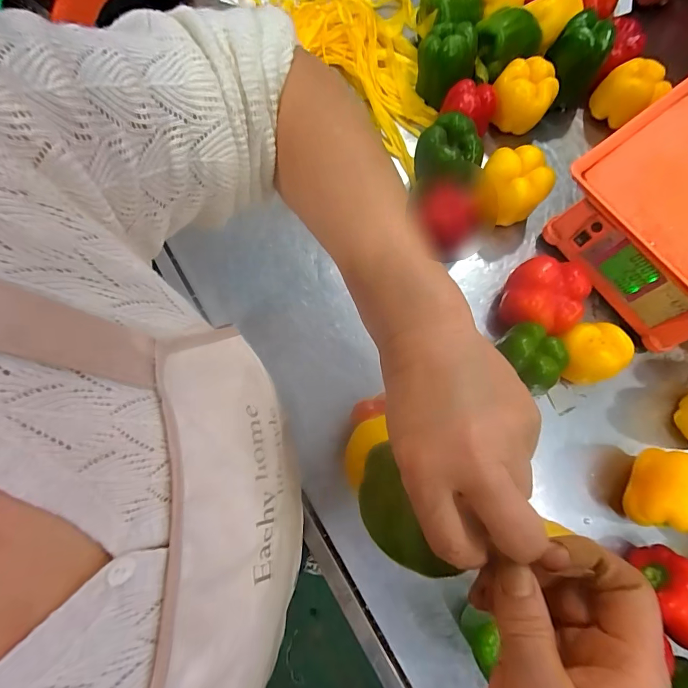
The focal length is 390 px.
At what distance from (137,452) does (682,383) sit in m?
0.65

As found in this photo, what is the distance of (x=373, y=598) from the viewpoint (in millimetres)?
468

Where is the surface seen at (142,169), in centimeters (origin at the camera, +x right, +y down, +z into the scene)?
(-10.9, -9.4, 20.9)

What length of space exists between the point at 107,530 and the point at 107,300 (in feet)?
0.36

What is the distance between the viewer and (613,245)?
506 mm

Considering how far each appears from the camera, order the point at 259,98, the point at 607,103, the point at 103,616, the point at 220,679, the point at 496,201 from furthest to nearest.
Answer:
the point at 607,103, the point at 496,201, the point at 259,98, the point at 220,679, the point at 103,616

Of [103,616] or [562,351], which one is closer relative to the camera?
[103,616]

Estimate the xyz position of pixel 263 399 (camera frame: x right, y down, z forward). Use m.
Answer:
(-0.060, 0.041, 0.288)

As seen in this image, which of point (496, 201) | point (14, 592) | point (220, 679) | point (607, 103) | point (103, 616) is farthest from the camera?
point (607, 103)

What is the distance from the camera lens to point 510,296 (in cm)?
51.0

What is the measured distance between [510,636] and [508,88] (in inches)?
25.90

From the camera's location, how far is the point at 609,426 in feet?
1.70

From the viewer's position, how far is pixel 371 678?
1148 millimetres

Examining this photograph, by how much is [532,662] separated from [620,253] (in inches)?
20.18

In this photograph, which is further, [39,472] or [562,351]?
[562,351]

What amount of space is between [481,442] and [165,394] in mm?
168

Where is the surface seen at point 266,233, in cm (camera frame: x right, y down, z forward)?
(-11.6, -16.5, 57.9)

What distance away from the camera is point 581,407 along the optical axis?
0.53m

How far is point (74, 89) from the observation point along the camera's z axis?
0.17 meters

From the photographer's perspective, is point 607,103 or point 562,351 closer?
point 562,351

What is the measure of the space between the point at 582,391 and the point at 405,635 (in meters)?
0.39

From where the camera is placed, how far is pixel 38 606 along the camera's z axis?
0.15 m

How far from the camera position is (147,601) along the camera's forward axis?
183 millimetres
